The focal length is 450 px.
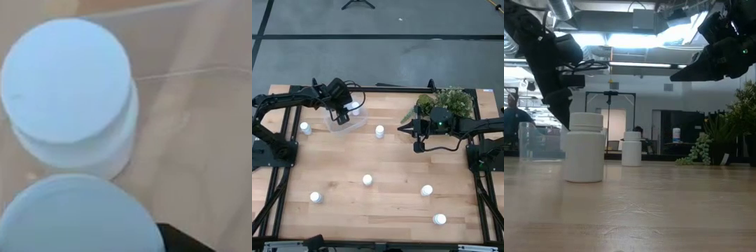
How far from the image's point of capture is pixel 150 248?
10.1 centimetres

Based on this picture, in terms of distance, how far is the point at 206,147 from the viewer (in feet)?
0.652

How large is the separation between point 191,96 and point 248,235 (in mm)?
61

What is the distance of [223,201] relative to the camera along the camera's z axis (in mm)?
194

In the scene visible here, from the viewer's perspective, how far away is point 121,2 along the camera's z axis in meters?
0.212

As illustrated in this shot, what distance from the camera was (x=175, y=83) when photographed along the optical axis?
0.204 meters

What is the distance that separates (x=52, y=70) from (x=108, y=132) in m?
0.024

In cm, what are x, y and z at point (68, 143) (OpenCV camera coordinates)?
(-1.6, 0.5, 12.6)

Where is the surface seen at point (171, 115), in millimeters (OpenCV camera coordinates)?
(18, -4, 201)

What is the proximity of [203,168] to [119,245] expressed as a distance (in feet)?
0.335

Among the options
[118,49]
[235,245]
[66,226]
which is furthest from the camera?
[235,245]

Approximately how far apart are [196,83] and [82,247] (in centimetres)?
12.0

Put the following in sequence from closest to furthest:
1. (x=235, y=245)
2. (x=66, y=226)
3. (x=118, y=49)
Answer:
(x=66, y=226), (x=118, y=49), (x=235, y=245)

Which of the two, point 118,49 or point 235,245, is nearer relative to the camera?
point 118,49

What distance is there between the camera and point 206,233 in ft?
0.626

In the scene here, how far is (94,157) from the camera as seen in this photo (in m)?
0.138

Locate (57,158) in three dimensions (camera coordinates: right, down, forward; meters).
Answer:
(-0.020, 0.010, 0.135)

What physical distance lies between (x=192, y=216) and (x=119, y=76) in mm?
84

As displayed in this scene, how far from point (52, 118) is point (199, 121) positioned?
8.9 centimetres

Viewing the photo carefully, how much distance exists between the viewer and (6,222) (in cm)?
9.8

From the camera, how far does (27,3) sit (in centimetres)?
21.1
